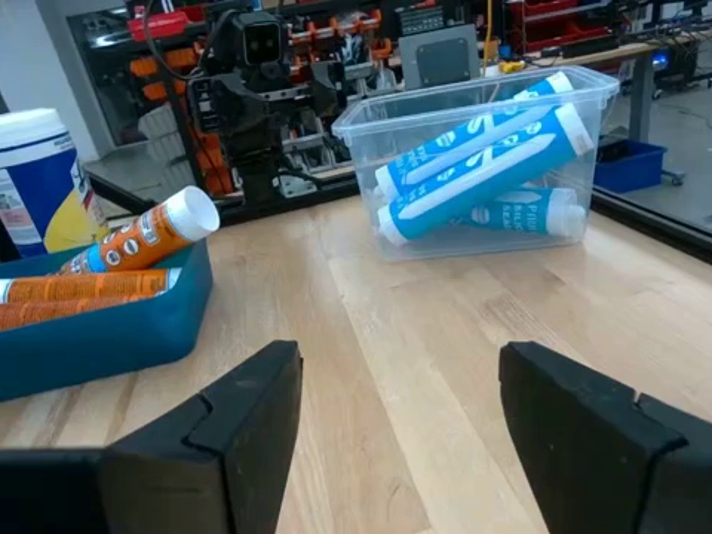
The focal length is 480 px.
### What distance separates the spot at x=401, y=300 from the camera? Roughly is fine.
~44 centimeters

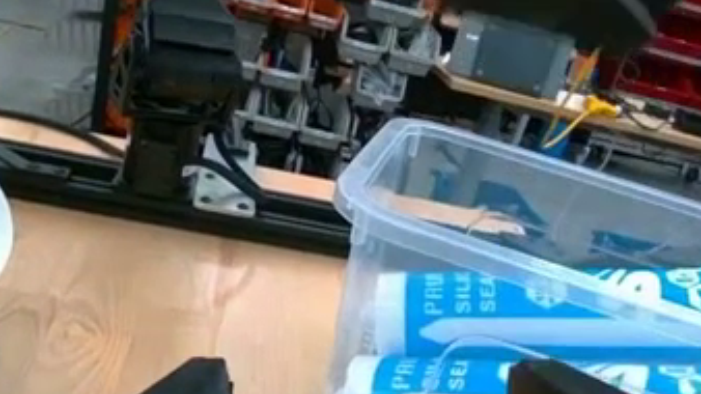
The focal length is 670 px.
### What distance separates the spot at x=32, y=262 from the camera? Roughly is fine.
~43 centimeters

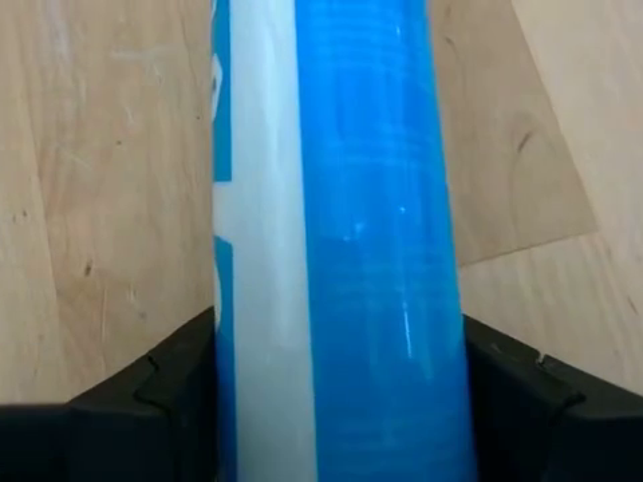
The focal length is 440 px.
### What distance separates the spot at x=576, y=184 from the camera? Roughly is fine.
~12 centimeters

